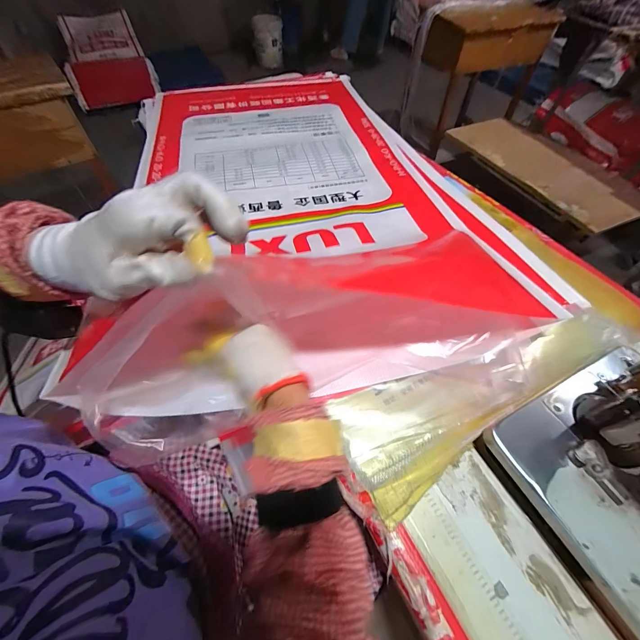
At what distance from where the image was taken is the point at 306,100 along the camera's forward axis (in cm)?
84.3

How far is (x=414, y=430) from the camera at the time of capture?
0.322m

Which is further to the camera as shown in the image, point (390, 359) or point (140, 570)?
point (390, 359)

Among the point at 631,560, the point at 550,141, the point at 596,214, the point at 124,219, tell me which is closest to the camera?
the point at 124,219

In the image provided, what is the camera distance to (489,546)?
286 mm

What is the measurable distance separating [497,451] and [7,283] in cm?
45.2

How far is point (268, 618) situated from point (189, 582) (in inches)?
3.77

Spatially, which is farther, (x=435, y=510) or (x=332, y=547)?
(x=435, y=510)

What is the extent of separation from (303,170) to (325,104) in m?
0.329

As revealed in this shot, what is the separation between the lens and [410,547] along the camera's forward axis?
0.927ft

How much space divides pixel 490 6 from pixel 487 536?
2.281m

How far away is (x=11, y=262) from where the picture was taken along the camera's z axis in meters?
0.203

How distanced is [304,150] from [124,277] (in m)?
0.609

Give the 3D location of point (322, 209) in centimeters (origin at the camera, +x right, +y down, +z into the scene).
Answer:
(0.5, -20.8, 55.1)

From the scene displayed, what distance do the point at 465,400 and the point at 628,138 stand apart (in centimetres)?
208.7

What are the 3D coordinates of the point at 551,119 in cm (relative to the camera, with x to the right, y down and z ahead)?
(132.5, -115.0, 167.9)

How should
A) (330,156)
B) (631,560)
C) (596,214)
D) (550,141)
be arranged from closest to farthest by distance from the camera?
1. (631,560)
2. (330,156)
3. (596,214)
4. (550,141)

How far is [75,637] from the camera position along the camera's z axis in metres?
0.140

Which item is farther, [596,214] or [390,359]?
[596,214]

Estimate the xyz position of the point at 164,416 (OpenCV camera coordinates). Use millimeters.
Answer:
(-157, 97, 296)

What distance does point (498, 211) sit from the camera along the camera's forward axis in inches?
21.98

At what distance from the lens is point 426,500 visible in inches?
12.03

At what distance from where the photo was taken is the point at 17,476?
0.180 meters
